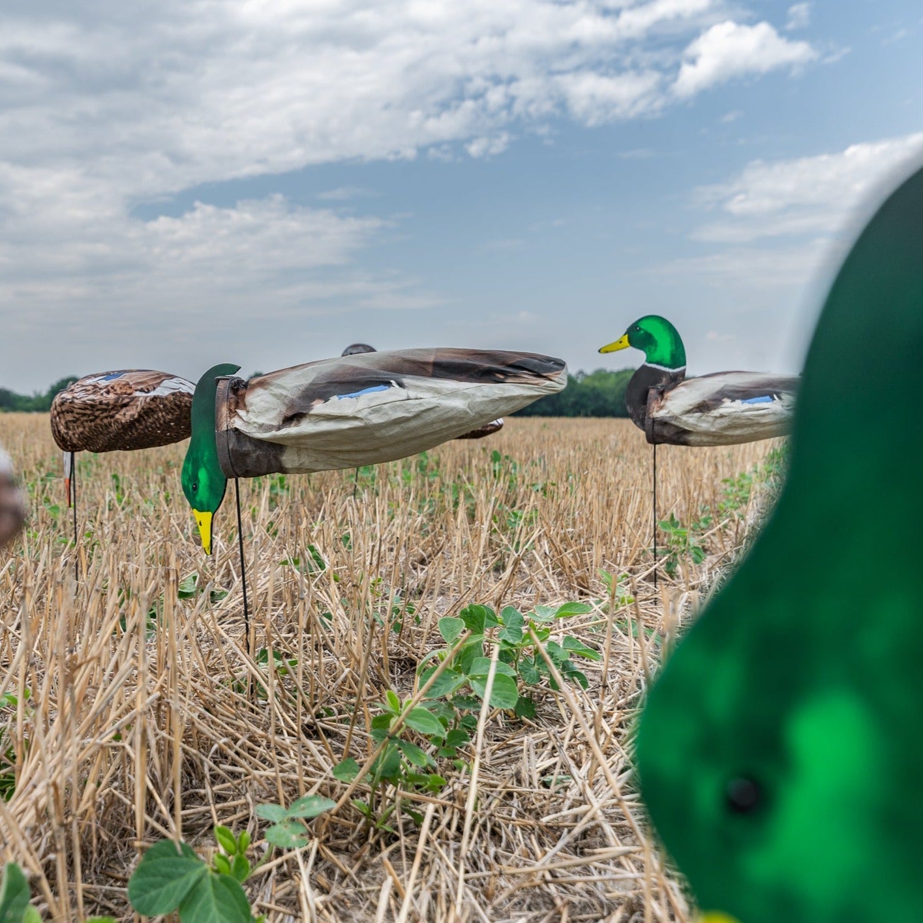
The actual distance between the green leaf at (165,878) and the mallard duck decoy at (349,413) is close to 0.59m.
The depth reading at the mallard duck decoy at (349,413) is 1.42m.
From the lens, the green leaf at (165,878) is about 1.06m away.
